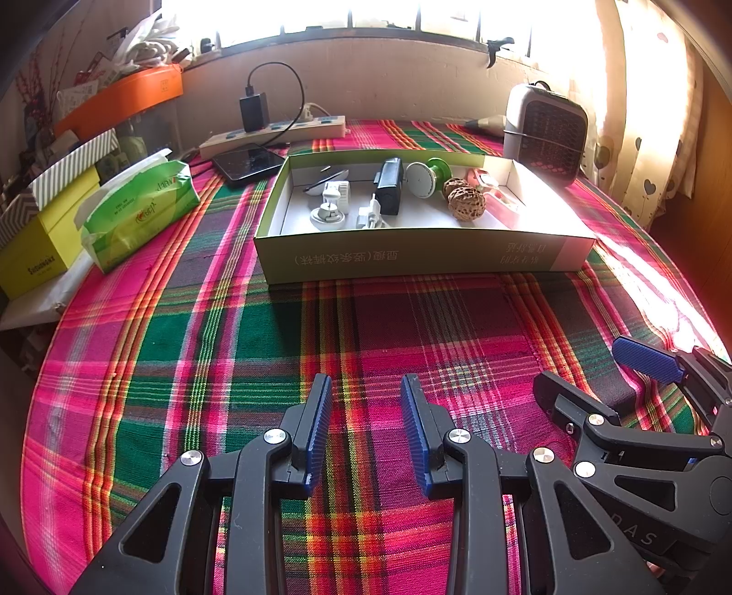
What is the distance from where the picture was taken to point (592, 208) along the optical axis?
0.890 feet

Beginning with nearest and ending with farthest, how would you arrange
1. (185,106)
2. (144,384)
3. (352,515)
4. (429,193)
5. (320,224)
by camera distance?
(352,515) < (144,384) < (320,224) < (429,193) < (185,106)

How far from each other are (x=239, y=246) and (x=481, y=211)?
192 mm

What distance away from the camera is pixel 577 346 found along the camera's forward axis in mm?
139

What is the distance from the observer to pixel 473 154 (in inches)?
9.56

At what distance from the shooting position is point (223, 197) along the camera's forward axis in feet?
0.85

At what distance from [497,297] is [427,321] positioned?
5.2 cm

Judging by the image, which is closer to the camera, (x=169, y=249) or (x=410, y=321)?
(x=410, y=321)

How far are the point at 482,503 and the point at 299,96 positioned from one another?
645mm

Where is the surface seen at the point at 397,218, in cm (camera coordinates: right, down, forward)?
(2.5, -7.4, 21.6)

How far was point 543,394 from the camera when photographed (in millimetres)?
112

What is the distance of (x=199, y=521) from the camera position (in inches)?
1.79

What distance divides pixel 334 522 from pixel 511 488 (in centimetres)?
6.9

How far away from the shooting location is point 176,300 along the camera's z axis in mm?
164

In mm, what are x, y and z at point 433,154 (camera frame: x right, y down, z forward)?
(66, -155, 243)

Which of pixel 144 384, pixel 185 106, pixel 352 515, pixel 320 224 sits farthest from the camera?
pixel 185 106

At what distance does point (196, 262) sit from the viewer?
190 mm

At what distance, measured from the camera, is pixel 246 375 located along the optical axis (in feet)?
0.43

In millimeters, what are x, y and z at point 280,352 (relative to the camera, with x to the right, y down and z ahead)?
(-44, 21, 140)

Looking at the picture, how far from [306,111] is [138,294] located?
0.39 meters

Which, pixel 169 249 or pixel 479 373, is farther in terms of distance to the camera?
pixel 169 249

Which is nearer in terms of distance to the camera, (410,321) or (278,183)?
(410,321)

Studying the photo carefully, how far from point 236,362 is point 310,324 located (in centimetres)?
4.6
